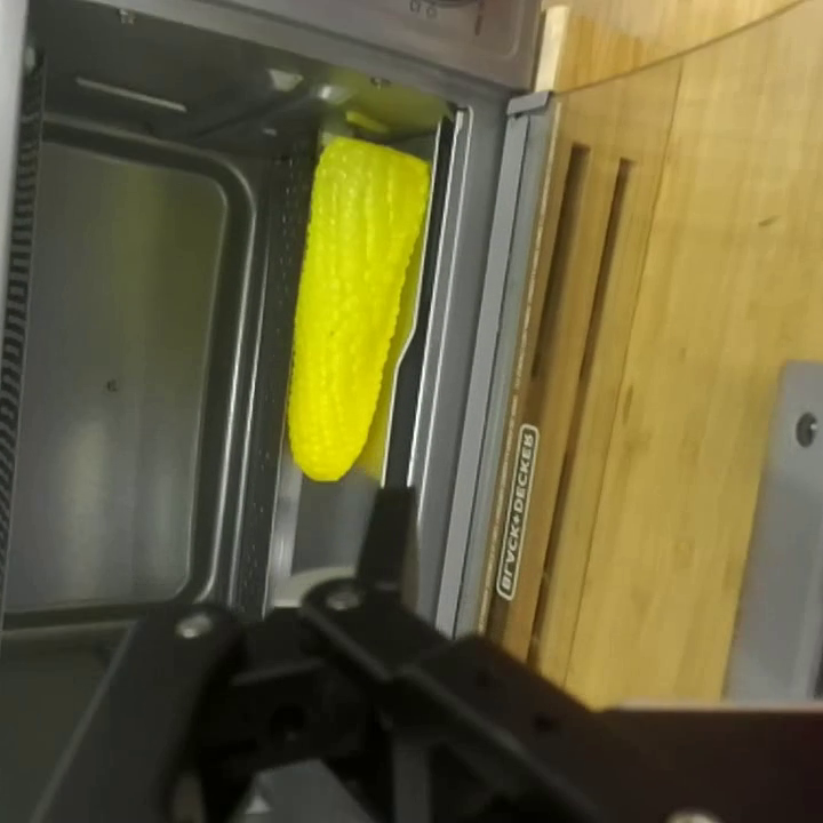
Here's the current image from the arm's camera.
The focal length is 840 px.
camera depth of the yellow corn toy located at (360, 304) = 36.4 centimeters
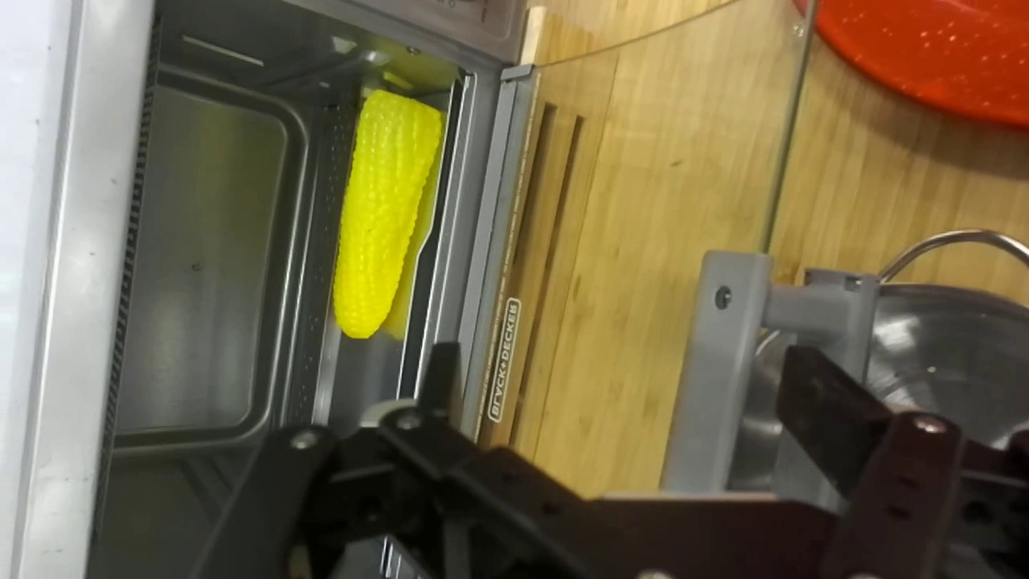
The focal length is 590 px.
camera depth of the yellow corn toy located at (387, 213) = 36.0 centimeters
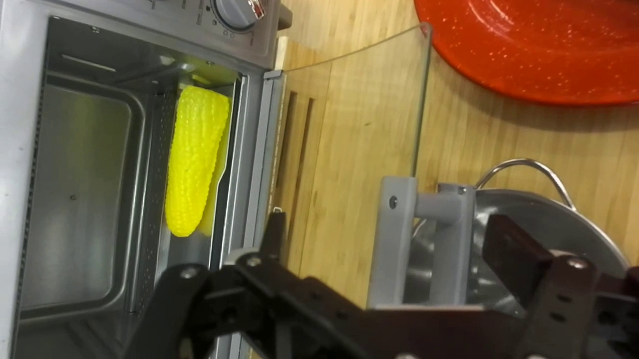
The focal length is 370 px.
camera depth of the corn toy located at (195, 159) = 36.7 centimeters
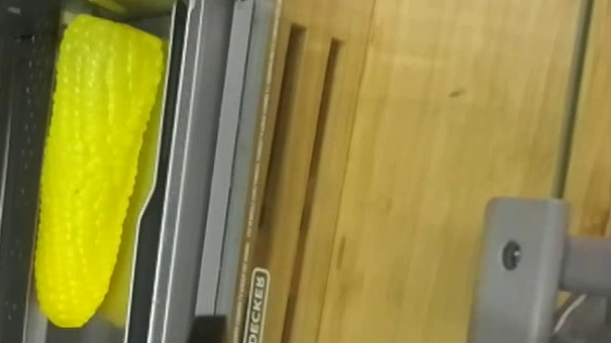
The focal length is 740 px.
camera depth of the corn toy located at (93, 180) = 36.1 centimeters
